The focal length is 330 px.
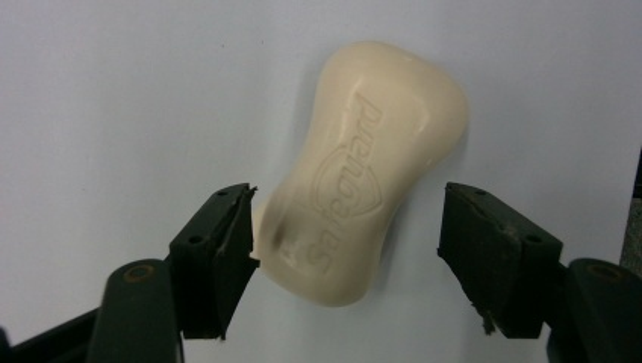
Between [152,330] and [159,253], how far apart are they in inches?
4.67

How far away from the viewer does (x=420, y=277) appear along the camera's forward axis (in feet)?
0.46

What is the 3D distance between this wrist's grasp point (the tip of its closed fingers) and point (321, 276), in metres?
0.03

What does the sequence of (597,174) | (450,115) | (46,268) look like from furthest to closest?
1. (46,268)
2. (597,174)
3. (450,115)

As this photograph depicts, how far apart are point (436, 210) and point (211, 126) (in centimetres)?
10.2

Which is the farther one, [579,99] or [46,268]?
[46,268]

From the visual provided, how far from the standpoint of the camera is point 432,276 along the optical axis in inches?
5.43

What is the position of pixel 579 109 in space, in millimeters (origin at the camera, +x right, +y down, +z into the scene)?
(95, -27, 120)

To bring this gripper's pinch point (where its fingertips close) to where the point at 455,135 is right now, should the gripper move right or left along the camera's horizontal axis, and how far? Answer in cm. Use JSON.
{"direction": "right", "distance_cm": 3.4}

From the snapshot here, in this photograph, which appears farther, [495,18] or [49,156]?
[49,156]

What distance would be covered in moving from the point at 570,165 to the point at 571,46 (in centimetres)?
4.3

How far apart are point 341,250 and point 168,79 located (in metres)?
0.10

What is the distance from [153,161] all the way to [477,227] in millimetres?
137

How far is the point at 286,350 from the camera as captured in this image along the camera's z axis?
0.505 ft

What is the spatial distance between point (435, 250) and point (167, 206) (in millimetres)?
122

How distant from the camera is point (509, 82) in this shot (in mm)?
122

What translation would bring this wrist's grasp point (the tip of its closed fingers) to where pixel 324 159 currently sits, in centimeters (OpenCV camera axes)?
(-0.8, -1.5, -0.5)

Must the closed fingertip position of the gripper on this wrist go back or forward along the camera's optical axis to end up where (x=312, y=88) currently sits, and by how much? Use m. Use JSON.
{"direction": "forward", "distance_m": 0.021}

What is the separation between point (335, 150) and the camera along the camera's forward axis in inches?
4.23

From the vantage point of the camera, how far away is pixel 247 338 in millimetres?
157

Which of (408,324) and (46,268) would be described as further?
(46,268)

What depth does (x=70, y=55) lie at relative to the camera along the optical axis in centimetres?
14.9

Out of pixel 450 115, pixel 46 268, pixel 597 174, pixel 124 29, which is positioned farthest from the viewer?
pixel 46 268

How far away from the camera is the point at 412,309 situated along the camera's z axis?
142 millimetres

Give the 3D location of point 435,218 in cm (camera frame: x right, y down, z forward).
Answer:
(4.7, 1.5, 13.4)

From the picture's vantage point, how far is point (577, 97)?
0.12 metres

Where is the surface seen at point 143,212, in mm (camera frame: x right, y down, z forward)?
(-85, 15, 155)
